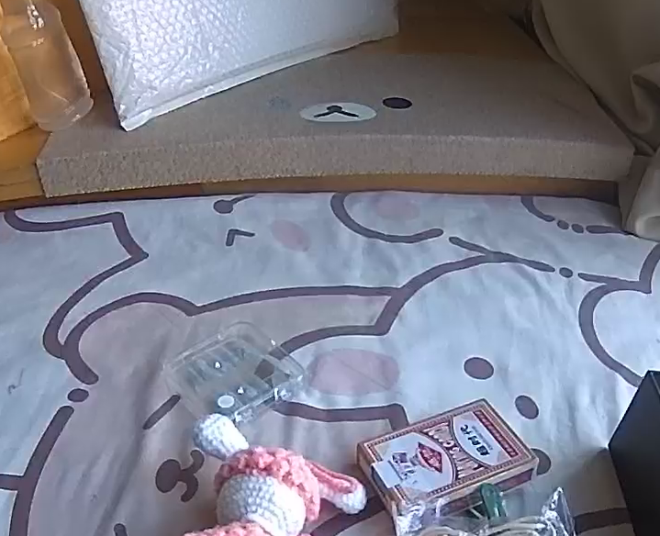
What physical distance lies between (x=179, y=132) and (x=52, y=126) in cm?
13.5

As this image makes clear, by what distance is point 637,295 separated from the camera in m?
0.539

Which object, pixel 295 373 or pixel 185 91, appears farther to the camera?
pixel 185 91

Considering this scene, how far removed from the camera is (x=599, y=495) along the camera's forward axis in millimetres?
377

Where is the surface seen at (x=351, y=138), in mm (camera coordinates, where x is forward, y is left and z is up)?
(595, -20, 115)

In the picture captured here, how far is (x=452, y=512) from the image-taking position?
0.354m

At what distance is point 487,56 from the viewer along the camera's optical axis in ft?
2.555

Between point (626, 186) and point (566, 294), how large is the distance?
0.176 metres

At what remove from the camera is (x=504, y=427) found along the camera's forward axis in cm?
39.1

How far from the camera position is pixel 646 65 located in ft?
2.171

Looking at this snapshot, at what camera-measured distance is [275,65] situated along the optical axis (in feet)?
2.327

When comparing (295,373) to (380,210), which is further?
(380,210)

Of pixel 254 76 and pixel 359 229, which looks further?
pixel 254 76

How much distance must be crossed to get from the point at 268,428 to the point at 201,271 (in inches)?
6.84

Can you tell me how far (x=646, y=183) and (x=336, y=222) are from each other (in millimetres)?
298

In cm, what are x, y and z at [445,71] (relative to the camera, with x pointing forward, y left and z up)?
(73.0, -12.8, 22.1)

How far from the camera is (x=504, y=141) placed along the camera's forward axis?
605 millimetres

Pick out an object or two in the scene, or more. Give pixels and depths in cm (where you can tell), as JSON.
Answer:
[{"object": "red card box", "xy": [448, 460], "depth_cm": 37.0}, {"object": "clear plastic case", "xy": [237, 373]}, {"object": "clear bottle", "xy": [39, 42]}]
